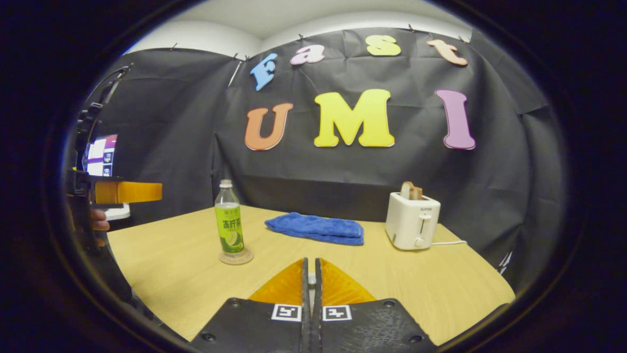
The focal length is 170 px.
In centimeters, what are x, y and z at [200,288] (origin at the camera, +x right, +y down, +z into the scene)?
(-22.8, 24.5, 19.8)

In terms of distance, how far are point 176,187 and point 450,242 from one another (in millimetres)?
1337

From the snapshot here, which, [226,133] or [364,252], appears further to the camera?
[226,133]

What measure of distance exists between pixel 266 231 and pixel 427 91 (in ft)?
3.061

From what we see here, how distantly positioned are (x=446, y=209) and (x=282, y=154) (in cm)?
81.3

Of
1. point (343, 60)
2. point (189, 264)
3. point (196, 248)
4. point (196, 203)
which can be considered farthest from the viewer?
point (196, 203)

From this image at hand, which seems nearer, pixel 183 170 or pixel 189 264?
pixel 189 264

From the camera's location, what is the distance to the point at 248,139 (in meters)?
0.902

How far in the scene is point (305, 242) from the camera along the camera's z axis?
487 mm

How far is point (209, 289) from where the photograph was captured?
8.08 inches

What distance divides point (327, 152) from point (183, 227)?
709mm

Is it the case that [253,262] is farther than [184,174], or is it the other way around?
[184,174]

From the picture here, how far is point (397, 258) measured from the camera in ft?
1.199

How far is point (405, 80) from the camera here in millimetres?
562

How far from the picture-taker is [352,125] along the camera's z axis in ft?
2.251

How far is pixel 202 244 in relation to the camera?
1.278ft

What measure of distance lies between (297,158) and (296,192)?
181 mm

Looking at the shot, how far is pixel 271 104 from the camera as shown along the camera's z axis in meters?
0.858

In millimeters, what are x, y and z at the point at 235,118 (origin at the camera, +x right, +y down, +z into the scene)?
(-494, -428, 936)

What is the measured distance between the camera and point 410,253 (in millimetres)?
383

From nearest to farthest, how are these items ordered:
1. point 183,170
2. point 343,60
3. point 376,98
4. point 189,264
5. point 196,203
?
point 189,264 → point 376,98 → point 343,60 → point 183,170 → point 196,203

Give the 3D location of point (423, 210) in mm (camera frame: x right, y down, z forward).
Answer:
(297, 100, 375)

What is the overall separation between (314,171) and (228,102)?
2.790 ft
